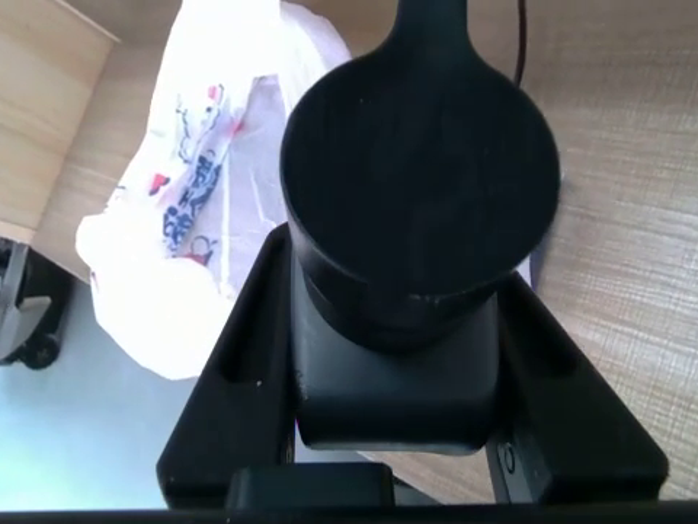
What's the z-distance of point <579, 157> from the camera? Use inches. No need to be exact. Leave out the unit.
12

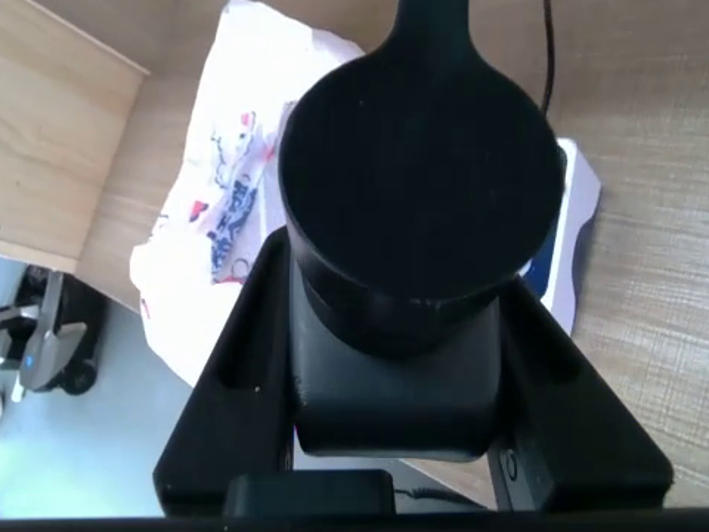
What's the z-distance of point <643, 201> from the camera? Use inches. No need to be exact. Leave out the unit.
12

